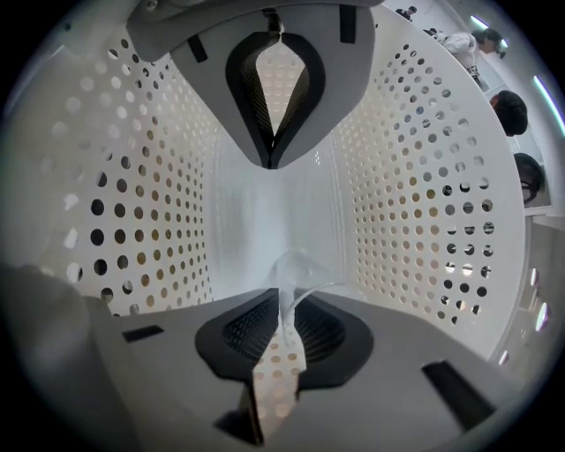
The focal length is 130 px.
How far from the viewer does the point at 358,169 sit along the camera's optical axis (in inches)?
6.95

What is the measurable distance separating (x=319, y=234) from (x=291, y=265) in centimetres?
6.4

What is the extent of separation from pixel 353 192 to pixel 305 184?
7.7 cm

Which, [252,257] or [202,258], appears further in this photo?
[252,257]

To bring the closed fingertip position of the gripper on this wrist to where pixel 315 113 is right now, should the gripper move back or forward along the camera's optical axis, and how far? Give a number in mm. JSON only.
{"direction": "back", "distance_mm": 46}

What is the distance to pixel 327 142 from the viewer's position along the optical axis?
21.1 cm

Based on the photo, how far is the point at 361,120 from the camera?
149 mm

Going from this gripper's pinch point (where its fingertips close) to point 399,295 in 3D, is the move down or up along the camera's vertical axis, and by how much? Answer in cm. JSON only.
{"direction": "down", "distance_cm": 2.8}

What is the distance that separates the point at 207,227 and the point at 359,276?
23.9 cm

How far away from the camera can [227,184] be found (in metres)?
0.186

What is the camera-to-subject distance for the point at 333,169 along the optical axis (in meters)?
0.211

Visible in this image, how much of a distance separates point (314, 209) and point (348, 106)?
0.158 metres

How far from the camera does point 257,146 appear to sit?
8.4 centimetres

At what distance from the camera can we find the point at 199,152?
154 mm

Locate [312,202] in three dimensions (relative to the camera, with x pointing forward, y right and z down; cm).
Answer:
(20.7, 4.2, -3.4)

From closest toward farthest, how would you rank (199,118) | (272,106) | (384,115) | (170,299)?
(170,299) < (384,115) < (199,118) < (272,106)

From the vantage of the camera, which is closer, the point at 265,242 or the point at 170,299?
the point at 170,299

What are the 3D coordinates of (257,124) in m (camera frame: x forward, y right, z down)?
(0.070, -0.018, -0.061)

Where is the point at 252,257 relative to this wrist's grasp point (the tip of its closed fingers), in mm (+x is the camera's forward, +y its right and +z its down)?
(79, -41, -5)

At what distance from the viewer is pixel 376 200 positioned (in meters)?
0.151

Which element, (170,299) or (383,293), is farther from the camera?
(383,293)

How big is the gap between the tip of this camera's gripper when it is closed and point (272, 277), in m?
0.086

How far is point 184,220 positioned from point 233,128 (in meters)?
0.109

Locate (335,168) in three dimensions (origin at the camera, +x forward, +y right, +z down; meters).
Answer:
(0.212, 0.085, -0.096)

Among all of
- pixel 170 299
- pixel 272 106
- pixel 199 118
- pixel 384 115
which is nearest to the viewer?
pixel 170 299

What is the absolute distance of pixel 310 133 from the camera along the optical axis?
0.074m

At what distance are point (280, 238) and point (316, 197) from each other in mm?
87
